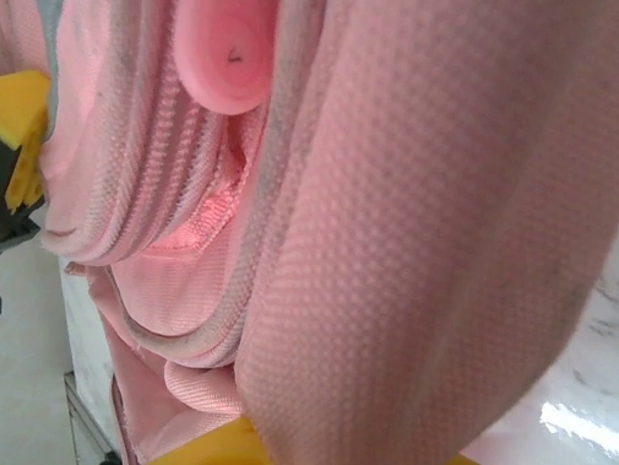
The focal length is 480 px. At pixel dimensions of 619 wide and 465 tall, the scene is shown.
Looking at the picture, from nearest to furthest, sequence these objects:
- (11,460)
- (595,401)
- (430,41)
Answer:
(430,41)
(595,401)
(11,460)

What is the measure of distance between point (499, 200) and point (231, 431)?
5.6 centimetres

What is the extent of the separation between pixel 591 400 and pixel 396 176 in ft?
0.423

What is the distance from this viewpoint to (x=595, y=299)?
5.27 inches

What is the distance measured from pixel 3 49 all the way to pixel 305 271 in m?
0.216

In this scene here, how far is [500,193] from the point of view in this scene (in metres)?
0.052

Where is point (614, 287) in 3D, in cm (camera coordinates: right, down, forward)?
(8.4, 1.5, 12.9)

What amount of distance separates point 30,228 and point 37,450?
28.79 inches

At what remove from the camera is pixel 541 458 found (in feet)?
0.509

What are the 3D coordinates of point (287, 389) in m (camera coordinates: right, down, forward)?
(-0.003, 0.020, 0.060)

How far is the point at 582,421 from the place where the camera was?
0.467 ft

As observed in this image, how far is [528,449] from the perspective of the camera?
158 mm

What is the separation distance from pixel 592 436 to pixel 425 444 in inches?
4.40

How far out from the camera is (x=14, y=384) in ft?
2.347

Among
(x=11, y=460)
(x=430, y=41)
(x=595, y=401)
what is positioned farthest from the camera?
(x=11, y=460)

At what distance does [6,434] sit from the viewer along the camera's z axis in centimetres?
72.1

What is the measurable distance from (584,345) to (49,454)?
2.844ft

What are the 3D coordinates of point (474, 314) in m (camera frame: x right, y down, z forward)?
(0.020, 0.010, 0.058)

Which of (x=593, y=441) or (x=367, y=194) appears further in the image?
(x=593, y=441)

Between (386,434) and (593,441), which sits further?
(593,441)

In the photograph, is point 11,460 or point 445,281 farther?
point 11,460

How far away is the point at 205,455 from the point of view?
70 mm

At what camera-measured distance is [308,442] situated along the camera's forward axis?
0.061 m
